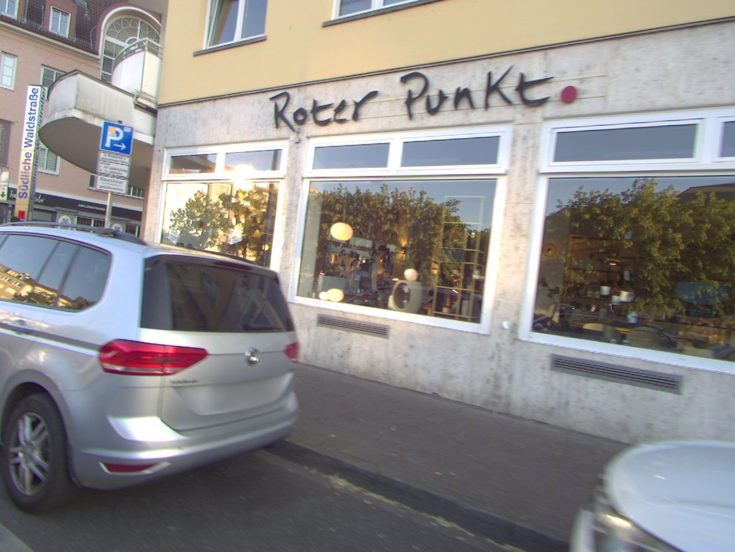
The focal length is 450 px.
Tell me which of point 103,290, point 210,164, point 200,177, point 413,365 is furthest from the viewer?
point 210,164

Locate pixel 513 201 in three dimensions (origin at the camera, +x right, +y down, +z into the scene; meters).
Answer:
(1.80, -0.88, 5.67)

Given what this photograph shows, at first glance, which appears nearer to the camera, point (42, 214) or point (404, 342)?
point (404, 342)

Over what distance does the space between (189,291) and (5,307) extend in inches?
50.3

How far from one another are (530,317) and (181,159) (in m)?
7.67

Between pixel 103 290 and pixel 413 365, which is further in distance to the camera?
pixel 413 365

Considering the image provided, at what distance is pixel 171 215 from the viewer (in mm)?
9340

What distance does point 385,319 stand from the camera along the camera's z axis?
6.43 metres

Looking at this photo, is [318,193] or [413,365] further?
[318,193]

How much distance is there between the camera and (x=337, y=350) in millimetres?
6833

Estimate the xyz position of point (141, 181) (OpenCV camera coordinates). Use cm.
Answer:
(-704, -283, 1399)

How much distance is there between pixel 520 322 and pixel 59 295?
4.73m

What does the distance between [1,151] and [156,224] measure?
60.3ft

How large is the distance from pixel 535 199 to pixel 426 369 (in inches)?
97.8

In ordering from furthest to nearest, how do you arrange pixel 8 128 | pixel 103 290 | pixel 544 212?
pixel 8 128, pixel 544 212, pixel 103 290

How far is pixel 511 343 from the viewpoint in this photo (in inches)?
220

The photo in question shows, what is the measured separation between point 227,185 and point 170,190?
145cm

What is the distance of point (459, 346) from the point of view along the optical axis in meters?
5.91

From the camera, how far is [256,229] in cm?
1550

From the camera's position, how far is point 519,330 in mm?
5558

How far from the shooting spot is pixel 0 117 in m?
21.1

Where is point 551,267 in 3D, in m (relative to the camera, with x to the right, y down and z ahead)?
(4.21, -0.19, 10.55)

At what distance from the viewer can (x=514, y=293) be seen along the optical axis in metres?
5.64
